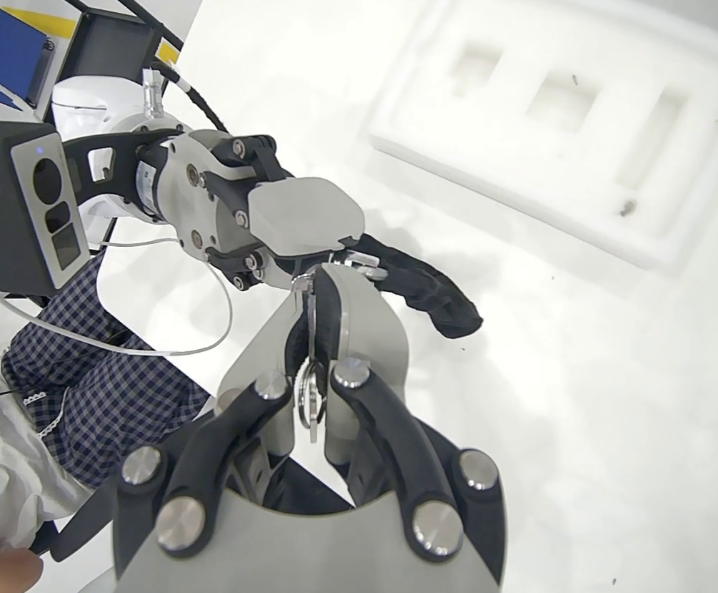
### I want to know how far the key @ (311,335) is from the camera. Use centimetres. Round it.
Approximately 11 centimetres

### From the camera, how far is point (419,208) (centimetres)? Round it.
Approximately 39 centimetres

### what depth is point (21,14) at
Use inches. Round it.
Approximately 59 inches

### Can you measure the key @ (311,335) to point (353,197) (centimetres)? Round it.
Approximately 33 centimetres

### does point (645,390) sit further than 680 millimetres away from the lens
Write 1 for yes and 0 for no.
0

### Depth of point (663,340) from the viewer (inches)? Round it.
Approximately 13 inches

